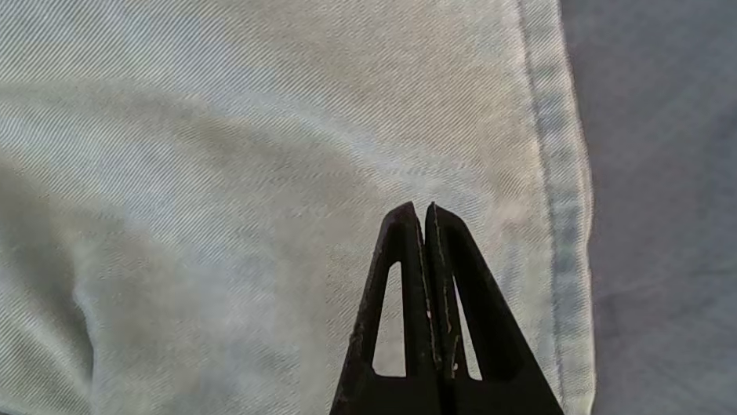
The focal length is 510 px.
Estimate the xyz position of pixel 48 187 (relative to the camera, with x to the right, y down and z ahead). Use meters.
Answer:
(-0.134, -0.008, 0.212)

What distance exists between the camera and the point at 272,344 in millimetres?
212

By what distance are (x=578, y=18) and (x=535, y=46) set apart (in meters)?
0.026

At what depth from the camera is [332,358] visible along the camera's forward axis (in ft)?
0.688

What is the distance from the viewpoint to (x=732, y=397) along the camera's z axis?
23.7 centimetres

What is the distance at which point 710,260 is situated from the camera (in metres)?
0.228

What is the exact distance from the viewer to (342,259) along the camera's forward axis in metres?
0.213

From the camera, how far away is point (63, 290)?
0.688ft

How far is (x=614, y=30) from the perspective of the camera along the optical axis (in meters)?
0.214

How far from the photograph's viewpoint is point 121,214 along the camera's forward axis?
212 mm

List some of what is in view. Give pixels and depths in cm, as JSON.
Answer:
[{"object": "shorts", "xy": [187, 178], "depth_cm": 21.0}, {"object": "leg hem", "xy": [552, 139], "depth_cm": 21.1}]

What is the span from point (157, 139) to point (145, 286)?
0.061 m

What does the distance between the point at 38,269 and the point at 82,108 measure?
69 millimetres

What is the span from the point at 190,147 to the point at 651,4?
0.201 m

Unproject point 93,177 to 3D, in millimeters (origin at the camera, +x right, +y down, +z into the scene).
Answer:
(-114, -12, 212)
